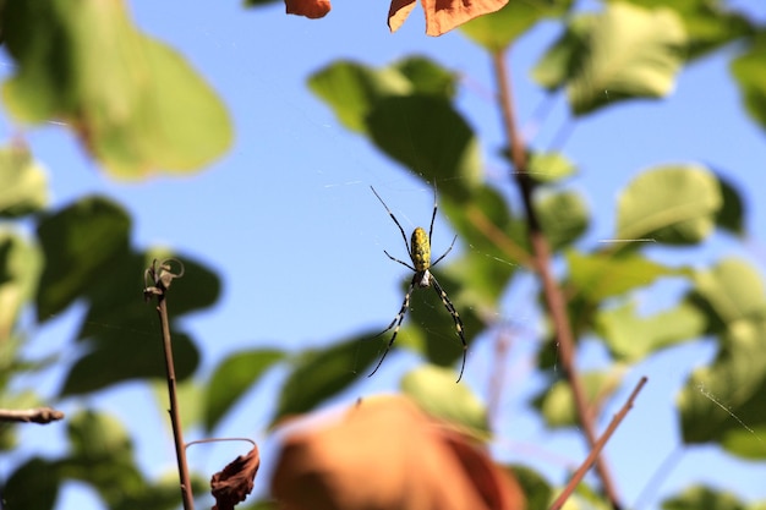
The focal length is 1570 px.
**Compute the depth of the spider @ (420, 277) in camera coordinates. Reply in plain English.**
The distance from the camera to the spider @ (420, 277) comes out to 31.7 inches.

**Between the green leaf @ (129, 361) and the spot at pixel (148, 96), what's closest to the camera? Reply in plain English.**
Weighing the green leaf @ (129, 361) against the spot at pixel (148, 96) for camera distance, the nearer is the spot at pixel (148, 96).

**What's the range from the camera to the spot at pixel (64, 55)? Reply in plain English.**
The camera sees the spot at pixel (64, 55) at a depth of 24.8 inches.

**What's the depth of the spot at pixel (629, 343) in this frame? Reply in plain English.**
Seen from the camera, the spot at pixel (629, 343) lies at a depth of 36.9 inches.

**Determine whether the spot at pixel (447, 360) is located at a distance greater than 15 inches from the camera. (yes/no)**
yes

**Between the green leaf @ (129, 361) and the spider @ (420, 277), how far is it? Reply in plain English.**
From the spider @ (420, 277) to the green leaf @ (129, 361) it is 6.5 inches.

